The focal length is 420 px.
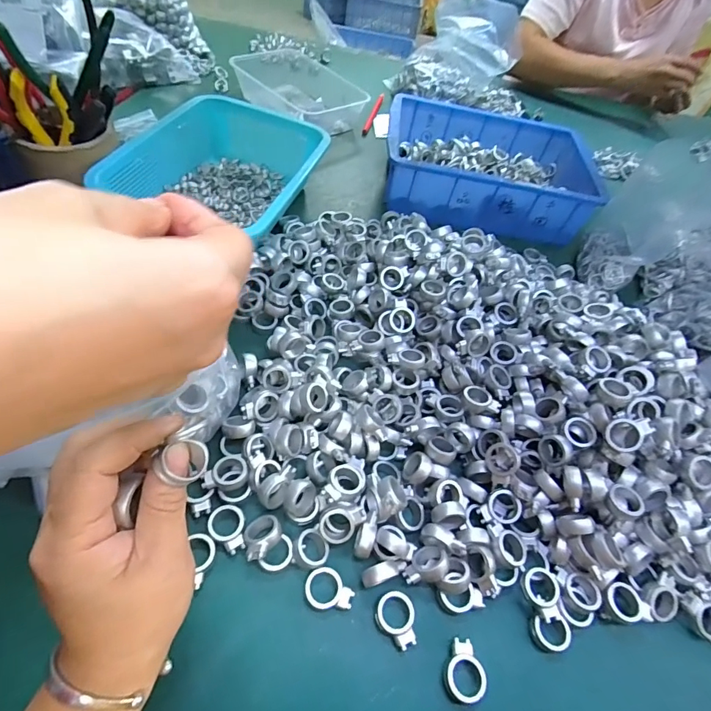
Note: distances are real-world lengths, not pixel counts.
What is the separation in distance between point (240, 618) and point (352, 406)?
0.173 meters

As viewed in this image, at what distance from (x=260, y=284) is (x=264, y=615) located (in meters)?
0.302

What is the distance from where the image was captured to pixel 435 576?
0.301 metres

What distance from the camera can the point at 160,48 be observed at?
694mm

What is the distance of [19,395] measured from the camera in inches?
3.56

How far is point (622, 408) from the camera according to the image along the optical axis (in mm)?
352

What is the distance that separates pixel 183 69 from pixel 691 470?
2.952 ft

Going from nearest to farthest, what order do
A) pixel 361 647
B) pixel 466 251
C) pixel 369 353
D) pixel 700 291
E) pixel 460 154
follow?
1. pixel 361 647
2. pixel 369 353
3. pixel 466 251
4. pixel 700 291
5. pixel 460 154

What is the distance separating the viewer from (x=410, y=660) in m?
0.284

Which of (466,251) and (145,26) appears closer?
(466,251)

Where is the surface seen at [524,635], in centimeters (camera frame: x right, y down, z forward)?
(12.1, 20.1, 30.4)

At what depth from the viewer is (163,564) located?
19.3 centimetres

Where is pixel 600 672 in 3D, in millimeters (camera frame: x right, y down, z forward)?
(174, 224, 300)

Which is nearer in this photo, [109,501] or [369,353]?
[109,501]

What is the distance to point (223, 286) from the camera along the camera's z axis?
0.396ft

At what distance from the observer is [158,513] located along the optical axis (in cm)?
19.8

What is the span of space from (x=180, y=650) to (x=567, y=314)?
1.351 feet

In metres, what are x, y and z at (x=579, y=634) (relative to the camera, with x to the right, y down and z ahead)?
(0.161, 0.201, 0.306)

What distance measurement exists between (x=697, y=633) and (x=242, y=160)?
0.698m

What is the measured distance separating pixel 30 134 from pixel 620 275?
26.29 inches

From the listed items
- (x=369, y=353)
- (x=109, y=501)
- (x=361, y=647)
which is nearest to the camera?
(x=109, y=501)

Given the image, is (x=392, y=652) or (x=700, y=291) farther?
(x=700, y=291)

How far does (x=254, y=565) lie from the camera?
30.2 centimetres
